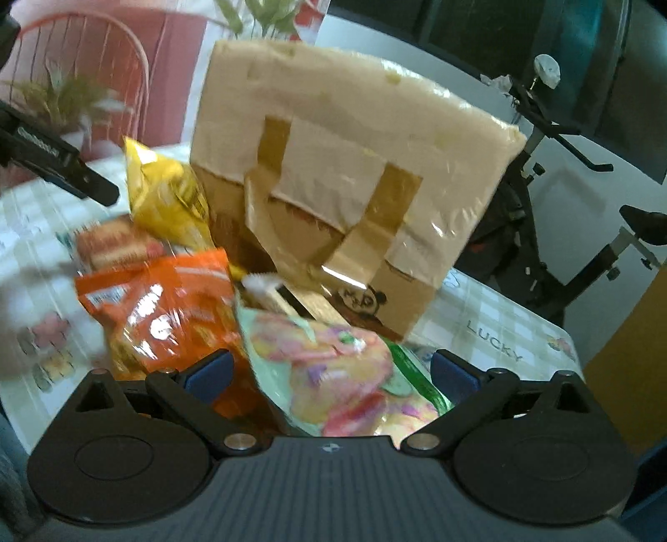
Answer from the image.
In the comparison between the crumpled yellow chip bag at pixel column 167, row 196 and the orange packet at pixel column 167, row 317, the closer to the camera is the orange packet.
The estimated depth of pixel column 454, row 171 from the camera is 0.186 metres.
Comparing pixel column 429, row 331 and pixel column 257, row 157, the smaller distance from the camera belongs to pixel column 257, row 157.
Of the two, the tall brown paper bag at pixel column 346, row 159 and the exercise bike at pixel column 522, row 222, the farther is the exercise bike.
